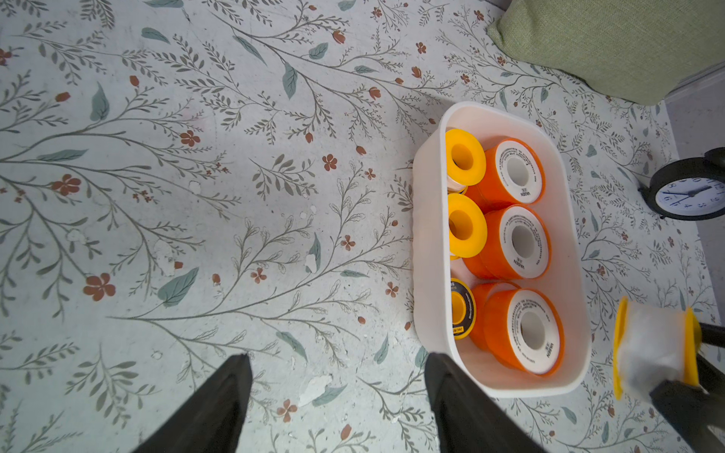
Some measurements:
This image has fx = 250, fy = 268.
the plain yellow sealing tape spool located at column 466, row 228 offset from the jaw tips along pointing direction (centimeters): 16.1
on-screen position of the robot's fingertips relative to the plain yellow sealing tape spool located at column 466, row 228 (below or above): below
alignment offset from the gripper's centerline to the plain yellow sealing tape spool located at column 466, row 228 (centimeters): right: 12.1, down: 3.0
